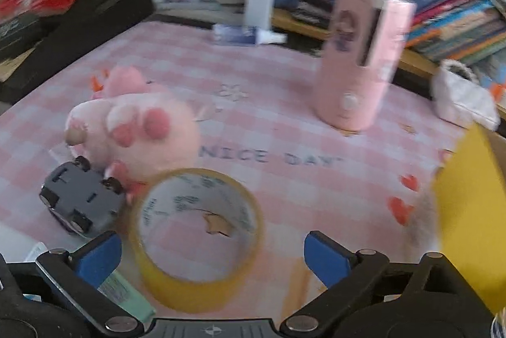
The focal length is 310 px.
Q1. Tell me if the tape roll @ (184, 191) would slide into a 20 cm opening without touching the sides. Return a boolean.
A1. true

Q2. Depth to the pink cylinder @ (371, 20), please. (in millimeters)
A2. About 239 mm.

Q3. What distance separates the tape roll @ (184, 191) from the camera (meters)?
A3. About 0.224 m from the camera.

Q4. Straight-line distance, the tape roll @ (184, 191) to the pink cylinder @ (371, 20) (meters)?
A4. About 0.231 m apart.

